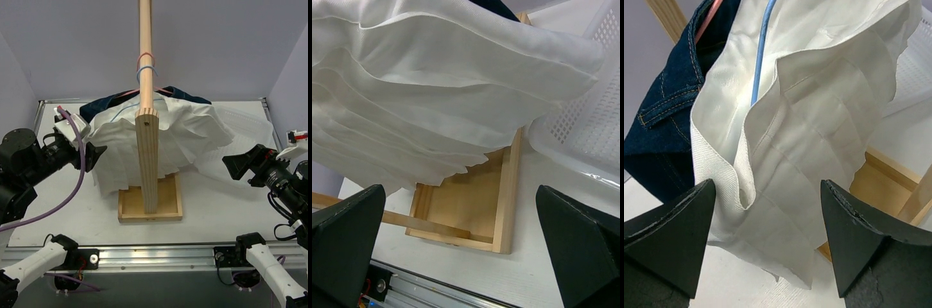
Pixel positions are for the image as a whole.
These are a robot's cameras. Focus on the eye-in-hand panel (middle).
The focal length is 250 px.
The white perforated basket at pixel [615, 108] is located 440 millimetres from the end effector's fingertips.
